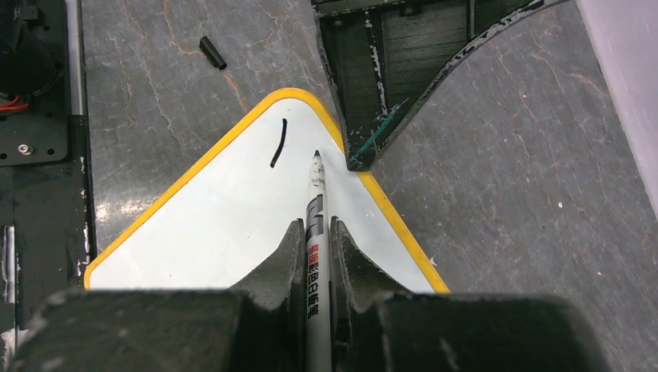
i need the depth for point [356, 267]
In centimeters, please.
about 9.1 cm
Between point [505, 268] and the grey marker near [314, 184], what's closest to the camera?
the grey marker near [314, 184]
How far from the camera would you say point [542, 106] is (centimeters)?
about 49.0 cm
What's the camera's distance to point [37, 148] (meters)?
about 0.337 m
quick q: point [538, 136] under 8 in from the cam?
no
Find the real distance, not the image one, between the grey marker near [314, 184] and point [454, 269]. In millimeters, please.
about 306 mm
